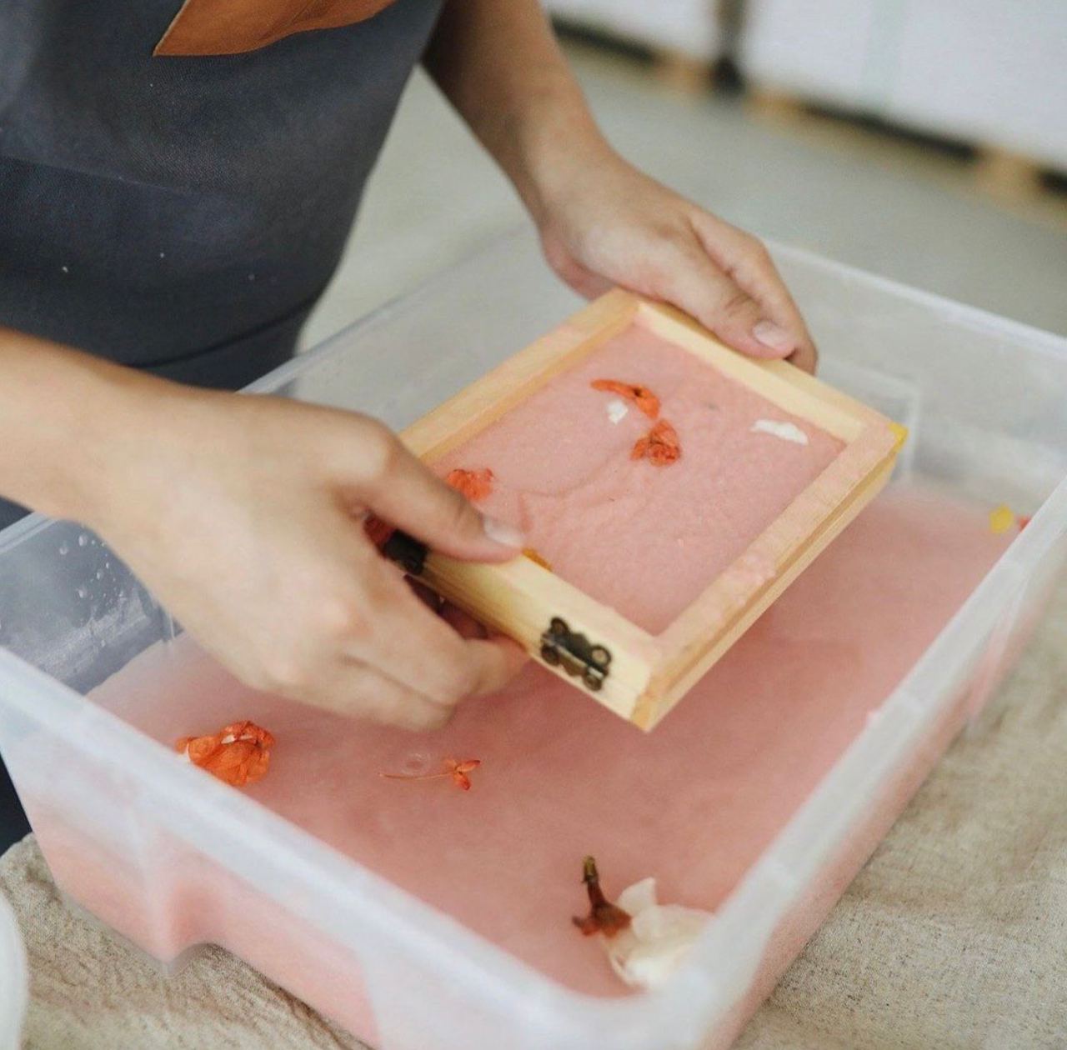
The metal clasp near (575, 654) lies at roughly 65 centimetres from the camera.
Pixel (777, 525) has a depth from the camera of 70 centimetres.
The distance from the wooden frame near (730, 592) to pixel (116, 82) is 28 centimetres.
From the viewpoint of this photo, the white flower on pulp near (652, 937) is 65 centimetres away.
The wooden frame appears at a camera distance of 67 centimetres.
